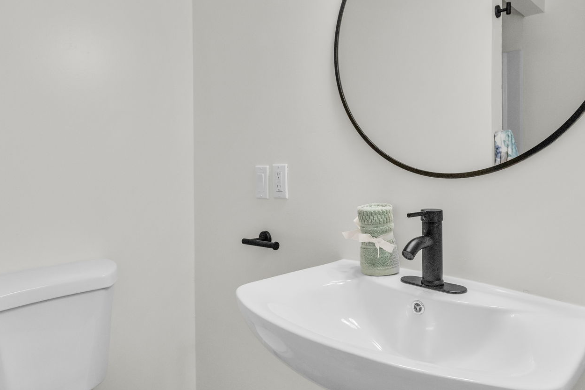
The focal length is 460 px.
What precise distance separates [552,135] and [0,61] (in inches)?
63.1

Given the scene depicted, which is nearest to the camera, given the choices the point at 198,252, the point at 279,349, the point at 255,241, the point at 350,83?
the point at 279,349

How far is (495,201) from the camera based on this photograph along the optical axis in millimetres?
1038

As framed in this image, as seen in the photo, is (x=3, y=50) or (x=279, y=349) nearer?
(x=279, y=349)

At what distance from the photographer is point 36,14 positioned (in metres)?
1.55

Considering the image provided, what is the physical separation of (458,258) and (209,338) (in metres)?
1.18

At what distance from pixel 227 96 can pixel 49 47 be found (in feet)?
2.04

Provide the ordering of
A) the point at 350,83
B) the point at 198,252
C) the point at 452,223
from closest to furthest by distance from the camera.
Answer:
the point at 452,223 < the point at 350,83 < the point at 198,252

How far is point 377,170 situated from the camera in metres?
1.28

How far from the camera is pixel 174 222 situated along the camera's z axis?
1927 millimetres

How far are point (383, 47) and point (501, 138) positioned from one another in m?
0.42

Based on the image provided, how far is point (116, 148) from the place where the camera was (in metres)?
1.76

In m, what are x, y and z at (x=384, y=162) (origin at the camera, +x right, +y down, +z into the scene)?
(0.26, -0.09, 1.26)

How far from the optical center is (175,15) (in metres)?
1.87

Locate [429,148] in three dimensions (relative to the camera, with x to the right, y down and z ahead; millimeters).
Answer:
(351, -120, 1150)

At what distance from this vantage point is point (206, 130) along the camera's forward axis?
1.88m

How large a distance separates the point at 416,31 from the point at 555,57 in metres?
0.35

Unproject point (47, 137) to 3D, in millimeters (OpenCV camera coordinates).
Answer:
(-830, -201, 1599)

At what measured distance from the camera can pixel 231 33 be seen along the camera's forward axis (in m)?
1.73

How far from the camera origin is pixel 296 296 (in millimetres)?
1081

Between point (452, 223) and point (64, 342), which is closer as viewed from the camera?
point (452, 223)

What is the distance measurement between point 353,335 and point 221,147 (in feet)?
3.27

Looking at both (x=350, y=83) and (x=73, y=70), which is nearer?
(x=350, y=83)
